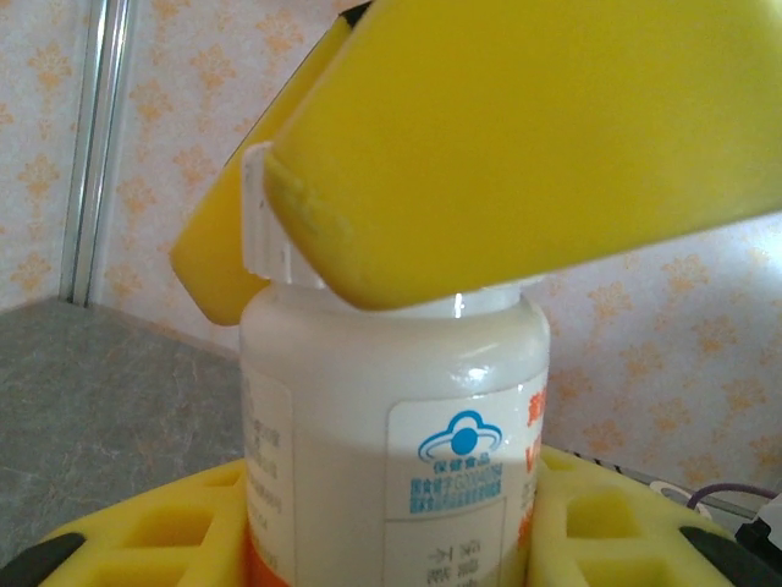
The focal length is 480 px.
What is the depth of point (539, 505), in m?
0.07
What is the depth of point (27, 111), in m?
0.52
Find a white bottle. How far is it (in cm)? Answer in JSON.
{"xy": [391, 405], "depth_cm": 5.3}
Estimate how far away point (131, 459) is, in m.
0.42
